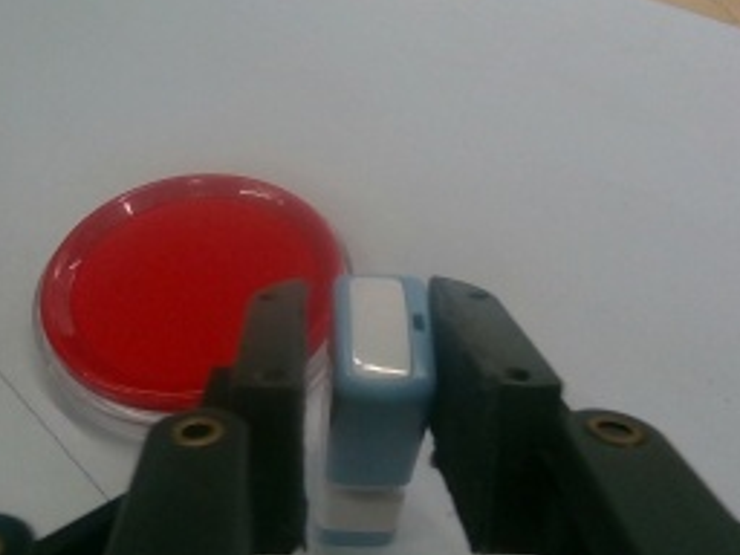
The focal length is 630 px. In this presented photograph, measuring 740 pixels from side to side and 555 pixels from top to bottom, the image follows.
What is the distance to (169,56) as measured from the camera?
25.1 cm

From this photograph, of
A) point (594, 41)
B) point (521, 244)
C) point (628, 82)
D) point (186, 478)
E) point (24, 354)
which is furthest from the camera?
point (594, 41)

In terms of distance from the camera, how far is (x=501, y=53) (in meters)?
0.259

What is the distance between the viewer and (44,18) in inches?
10.57

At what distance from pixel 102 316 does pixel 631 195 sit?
0.161m

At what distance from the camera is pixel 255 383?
7.3 cm

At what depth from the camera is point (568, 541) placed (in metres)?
0.069

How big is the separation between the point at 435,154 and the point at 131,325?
11.7cm

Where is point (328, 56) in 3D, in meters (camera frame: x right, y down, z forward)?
(-0.017, -0.089, 0.254)

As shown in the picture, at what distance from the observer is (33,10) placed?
0.273 m

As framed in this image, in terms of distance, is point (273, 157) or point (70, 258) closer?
point (70, 258)

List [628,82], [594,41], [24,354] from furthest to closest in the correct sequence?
[594,41]
[628,82]
[24,354]

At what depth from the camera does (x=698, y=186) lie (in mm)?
209

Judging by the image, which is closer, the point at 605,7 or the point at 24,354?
the point at 24,354

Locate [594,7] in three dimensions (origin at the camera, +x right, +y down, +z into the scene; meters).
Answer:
(0.097, -0.118, 0.288)

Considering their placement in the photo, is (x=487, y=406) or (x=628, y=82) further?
(x=628, y=82)

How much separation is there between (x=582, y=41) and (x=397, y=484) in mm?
228

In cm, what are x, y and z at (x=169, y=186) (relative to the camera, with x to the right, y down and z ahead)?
(-5.7, -2.6, 17.5)

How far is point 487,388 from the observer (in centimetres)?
7.3

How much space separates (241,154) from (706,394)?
0.152 metres

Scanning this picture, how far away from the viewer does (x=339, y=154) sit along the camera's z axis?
0.213 m

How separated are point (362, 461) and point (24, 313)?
0.117 meters
